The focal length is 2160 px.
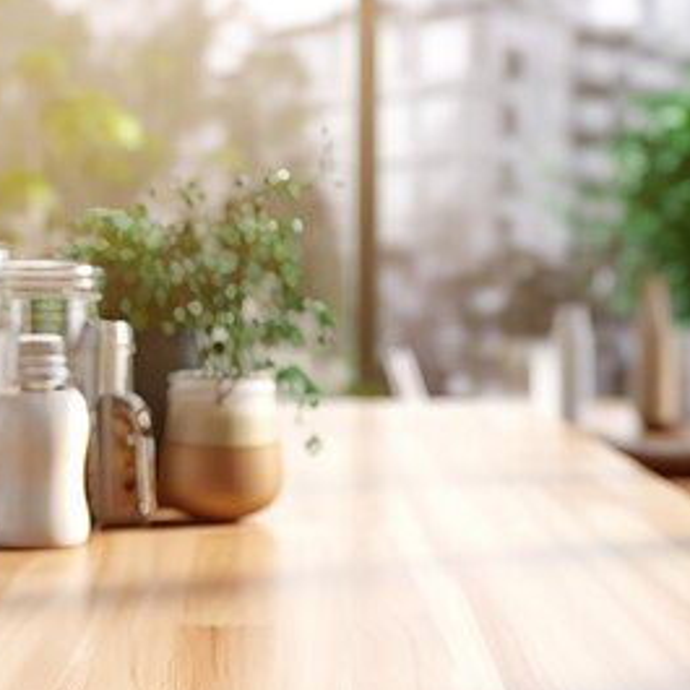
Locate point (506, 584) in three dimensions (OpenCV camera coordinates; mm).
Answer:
(110, 164, 1474)

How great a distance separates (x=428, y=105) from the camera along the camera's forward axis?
19.9ft

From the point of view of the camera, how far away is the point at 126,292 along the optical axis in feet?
6.25

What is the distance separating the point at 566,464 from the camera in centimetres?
235

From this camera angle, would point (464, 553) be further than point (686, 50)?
No

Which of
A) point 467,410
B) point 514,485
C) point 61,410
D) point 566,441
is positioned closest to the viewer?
point 61,410

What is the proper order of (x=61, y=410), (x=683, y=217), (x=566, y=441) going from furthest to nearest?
(x=683, y=217) > (x=566, y=441) > (x=61, y=410)

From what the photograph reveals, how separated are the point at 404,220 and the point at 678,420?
214 cm

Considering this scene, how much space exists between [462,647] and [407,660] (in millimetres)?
51

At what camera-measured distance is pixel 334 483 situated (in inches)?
84.7

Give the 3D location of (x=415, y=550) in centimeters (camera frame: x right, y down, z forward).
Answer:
(5, 16, 165)

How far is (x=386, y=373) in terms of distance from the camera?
6002mm

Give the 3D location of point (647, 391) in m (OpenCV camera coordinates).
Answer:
(0.55, 0.09, 3.98)

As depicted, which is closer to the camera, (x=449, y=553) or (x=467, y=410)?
(x=449, y=553)

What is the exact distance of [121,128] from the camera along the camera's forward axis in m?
5.62

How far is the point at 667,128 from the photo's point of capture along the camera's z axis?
5.57 meters

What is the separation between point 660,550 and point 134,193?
4350 mm

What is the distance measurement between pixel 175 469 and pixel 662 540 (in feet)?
1.34

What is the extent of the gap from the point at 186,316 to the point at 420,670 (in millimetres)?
738

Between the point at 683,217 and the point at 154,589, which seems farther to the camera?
the point at 683,217

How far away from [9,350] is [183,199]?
266 mm

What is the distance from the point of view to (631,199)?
5.56 m

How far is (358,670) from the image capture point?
45.4 inches
